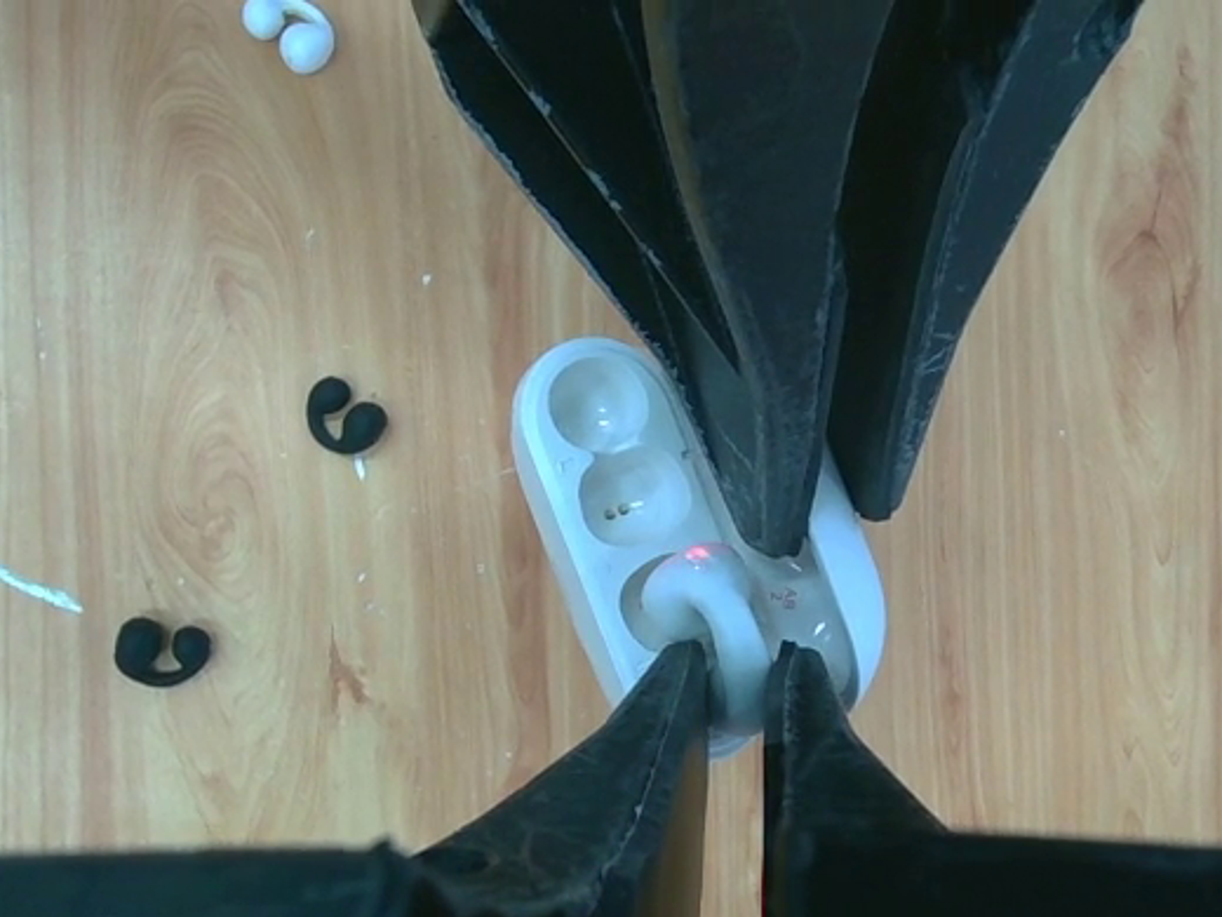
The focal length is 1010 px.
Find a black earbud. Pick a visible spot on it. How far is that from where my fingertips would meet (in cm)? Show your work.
Where the fingertips would meet: at (725, 681), depth ~ 14.9 cm
Black earbud: at (363, 429), depth ~ 34.3 cm
Forward = object depth - fingertip depth = 34.3 - 14.9 = 19.4 cm
Right of the fingertips ~ -13.1 cm
Down from the fingertips ~ -6.2 cm
Distance = sqrt(forward**2 + right**2 + down**2) = sqrt(19.4**2 + (-13.1)**2 + (-6.2)**2) = 24.2 cm
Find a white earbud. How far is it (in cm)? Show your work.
Position in the image: (696, 600)
Edge pixels: (685, 550), (729, 731)
Size in pixels = sqrt((729 - 685)**2 + (731 - 550)**2) = 186 px
True size ~ 2.6 cm
Distance from the camera = focal length * true size / size in pixels = 1010 * 2.6 / 186 = 14.1 cm
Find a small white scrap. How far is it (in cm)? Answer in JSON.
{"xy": [45, 593], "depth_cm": 32.1}
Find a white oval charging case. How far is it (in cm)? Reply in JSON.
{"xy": [619, 487], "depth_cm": 14.9}
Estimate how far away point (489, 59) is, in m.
0.113
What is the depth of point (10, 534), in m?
0.317
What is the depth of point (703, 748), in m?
0.129
